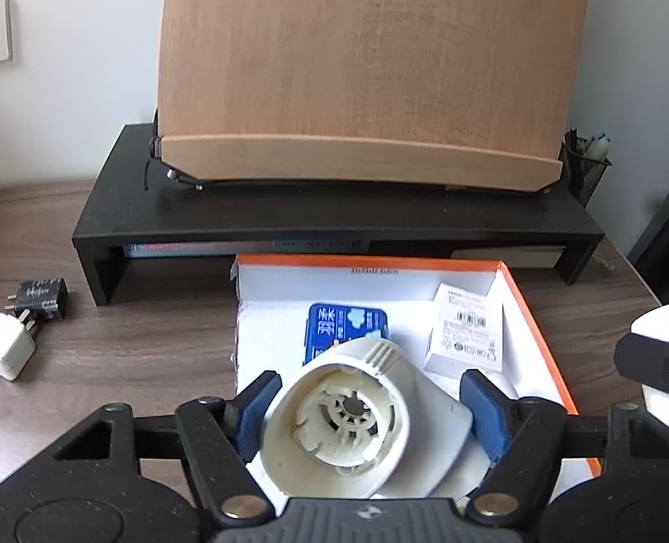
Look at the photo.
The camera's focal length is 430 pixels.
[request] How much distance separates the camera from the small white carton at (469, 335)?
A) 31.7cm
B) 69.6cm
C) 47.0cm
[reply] A)
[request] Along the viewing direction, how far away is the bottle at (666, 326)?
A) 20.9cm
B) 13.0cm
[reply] B)
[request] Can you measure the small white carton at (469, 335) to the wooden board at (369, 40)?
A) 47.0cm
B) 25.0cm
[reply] B)
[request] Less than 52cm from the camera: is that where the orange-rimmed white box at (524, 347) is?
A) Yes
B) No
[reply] A)
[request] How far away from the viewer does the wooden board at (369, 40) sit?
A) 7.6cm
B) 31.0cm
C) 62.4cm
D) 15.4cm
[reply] B)
